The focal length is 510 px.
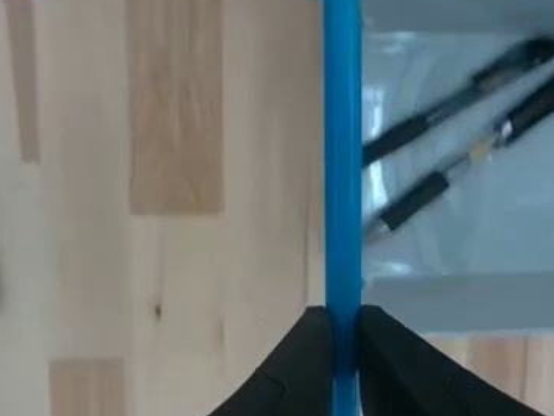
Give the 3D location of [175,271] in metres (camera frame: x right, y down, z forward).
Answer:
(-0.052, 0.033, 0.261)

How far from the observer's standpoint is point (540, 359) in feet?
0.894

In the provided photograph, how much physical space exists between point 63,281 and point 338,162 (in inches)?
7.92

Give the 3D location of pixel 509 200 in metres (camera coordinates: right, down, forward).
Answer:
(0.122, -0.004, 0.262)

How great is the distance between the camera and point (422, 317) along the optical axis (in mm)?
200

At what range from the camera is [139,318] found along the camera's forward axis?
0.261 meters

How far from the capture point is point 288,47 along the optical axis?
259 millimetres

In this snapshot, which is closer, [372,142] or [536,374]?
[372,142]

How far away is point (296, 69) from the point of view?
25.9 cm

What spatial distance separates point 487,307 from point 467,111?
0.104 m

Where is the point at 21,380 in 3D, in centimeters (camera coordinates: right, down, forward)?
(-13.2, 8.9, 25.9)

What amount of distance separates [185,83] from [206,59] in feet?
0.050

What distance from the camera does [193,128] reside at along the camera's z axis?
25.8 cm

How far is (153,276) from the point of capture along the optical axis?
0.260 m

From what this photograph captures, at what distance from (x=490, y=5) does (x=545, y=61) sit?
0.056 metres

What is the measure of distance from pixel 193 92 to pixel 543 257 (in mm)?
203

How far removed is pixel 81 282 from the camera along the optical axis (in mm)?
259

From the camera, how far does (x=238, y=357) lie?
26.4 cm

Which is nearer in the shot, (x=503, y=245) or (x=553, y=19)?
(x=553, y=19)

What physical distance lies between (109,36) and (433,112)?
164mm
